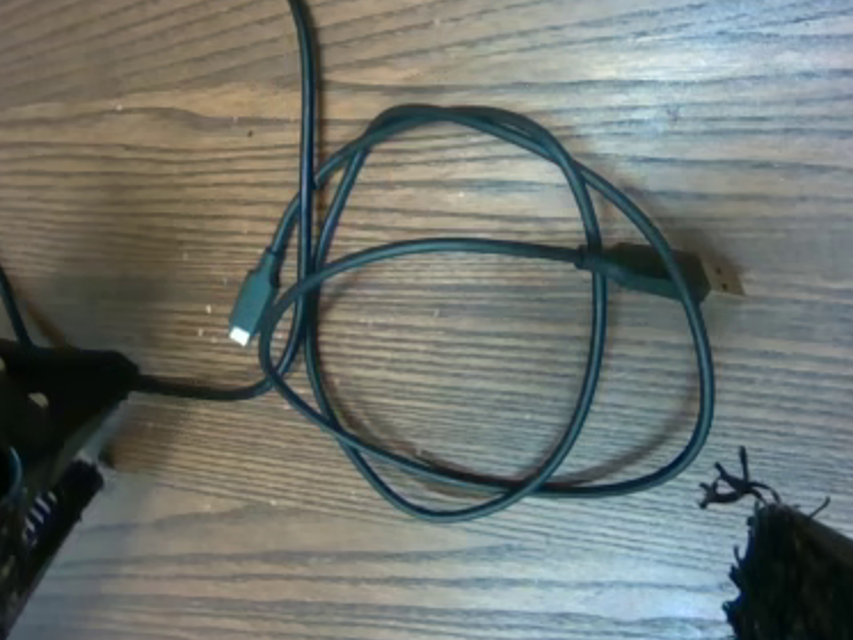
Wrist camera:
What side-to-side motion aligns the claw with the small plug at (259, 286)? Reply in plain English. -> Compared with the fingertips, the small plug at (259, 286) sits off to the side by 5 cm left.
What is the depth value of the small plug at (259, 286)? Reply in plain English. -> In camera coordinates, the small plug at (259, 286) has a depth of 27 cm.
